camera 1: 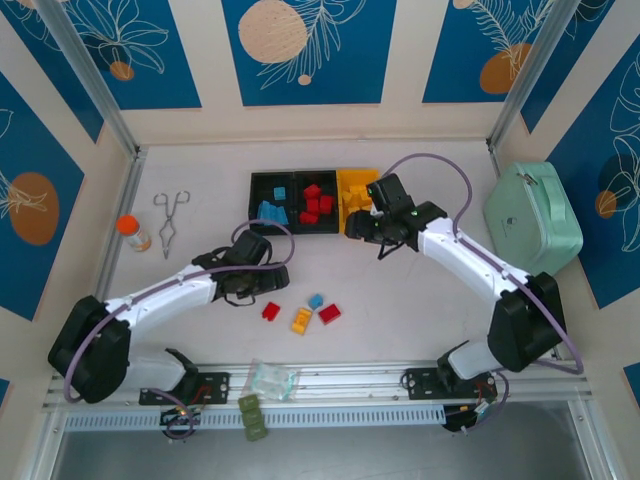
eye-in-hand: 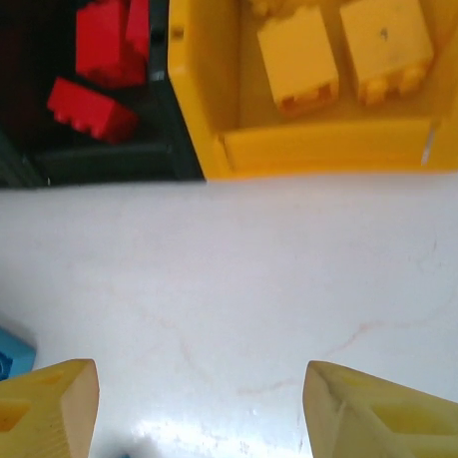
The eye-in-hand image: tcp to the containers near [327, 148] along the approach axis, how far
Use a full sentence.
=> The fingertips would come level with the containers near [327, 148] after a forward move of 11.3 cm.
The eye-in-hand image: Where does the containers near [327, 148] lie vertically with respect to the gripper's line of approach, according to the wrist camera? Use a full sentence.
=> For the arm to point straight at the containers near [327, 148], its up/down shift in the gripper's own frame is 2.8 cm up.
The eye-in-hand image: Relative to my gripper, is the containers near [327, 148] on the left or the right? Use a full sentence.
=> Compared with the jaws, the containers near [327, 148] are off to the right.
